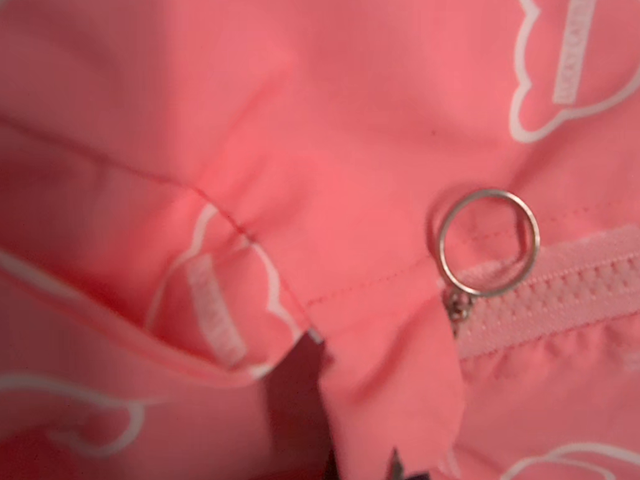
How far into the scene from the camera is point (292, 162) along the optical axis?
0.075m

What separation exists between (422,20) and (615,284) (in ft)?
0.202

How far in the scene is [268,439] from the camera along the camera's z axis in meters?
0.099

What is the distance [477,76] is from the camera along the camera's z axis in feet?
0.231

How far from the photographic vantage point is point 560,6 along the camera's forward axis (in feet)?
0.217

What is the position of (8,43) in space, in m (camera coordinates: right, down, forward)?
(-0.050, -0.030, 0.072)

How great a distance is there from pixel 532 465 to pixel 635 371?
0.035 meters

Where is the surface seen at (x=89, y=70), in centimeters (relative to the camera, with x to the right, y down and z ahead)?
(-3.7, -2.6, 7.1)

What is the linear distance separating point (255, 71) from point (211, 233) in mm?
29

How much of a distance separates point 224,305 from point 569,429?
8.2 cm

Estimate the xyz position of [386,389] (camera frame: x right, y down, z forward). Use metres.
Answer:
(0.013, 0.026, 0.080)

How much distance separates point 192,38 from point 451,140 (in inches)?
1.86

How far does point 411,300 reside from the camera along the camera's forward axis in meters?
0.083

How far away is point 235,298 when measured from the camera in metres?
0.082

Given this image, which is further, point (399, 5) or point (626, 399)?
point (626, 399)

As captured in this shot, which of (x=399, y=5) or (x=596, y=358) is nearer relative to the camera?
(x=399, y=5)

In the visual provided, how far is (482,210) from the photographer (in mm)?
81

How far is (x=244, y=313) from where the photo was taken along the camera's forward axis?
0.083 meters

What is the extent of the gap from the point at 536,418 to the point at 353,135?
0.075 metres

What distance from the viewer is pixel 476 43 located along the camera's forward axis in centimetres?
6.8
